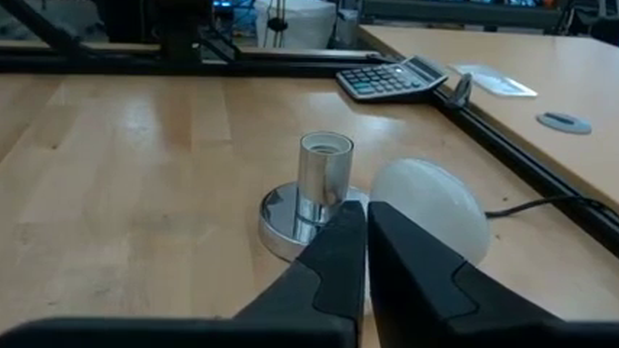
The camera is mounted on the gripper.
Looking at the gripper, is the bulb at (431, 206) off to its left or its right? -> right
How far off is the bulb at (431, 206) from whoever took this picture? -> 30.5 cm
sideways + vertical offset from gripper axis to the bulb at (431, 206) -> 6.2 cm right / 9.4 cm down
